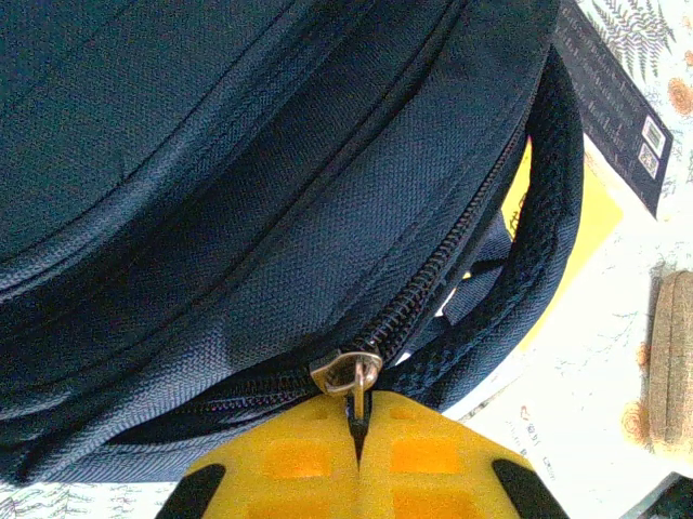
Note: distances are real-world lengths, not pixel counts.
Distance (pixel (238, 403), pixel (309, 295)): 31 millimeters
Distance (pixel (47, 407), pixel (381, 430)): 71 millimeters
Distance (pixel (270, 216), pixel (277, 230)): 4 millimeters
